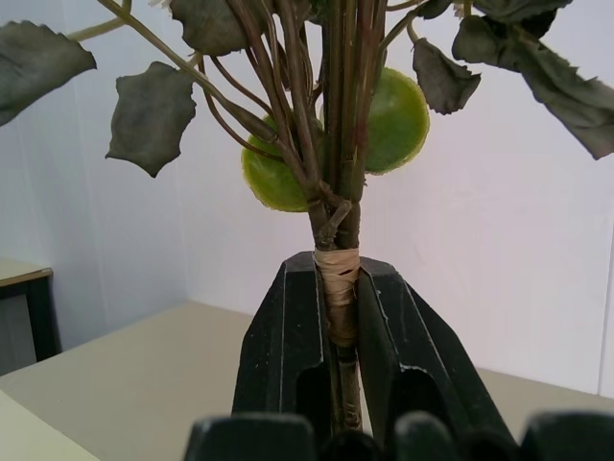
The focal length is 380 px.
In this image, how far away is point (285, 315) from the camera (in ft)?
0.228

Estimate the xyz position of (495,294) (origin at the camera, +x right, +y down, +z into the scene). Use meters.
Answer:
(0.263, 0.087, 0.512)

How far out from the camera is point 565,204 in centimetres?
45.8

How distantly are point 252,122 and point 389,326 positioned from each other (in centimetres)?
5.3

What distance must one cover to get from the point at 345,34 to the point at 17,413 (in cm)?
65.6

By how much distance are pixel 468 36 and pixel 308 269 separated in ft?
0.234

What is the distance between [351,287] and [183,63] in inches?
2.64

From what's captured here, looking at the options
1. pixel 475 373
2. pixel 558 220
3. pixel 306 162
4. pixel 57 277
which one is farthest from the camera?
pixel 57 277

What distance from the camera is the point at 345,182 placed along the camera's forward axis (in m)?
0.084

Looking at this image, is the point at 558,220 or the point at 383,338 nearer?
the point at 383,338

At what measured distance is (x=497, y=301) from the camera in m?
0.511

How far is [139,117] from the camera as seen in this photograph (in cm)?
9.1

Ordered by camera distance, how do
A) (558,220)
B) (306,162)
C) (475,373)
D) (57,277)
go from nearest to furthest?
(475,373) → (306,162) → (558,220) → (57,277)

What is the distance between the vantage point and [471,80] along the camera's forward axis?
0.352ft

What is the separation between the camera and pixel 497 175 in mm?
489

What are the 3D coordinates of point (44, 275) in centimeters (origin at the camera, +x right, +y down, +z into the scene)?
(-74.3, 12.9, 108.1)

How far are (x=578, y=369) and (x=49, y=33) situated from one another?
607 millimetres

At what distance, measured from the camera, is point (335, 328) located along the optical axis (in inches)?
3.41

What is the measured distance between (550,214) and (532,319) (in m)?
0.139

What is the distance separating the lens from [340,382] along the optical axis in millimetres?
91

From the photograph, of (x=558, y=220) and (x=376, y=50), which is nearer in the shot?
(x=376, y=50)

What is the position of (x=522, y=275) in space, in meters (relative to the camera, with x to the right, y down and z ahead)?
(0.288, 0.059, 0.492)

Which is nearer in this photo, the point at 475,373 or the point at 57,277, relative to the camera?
the point at 475,373
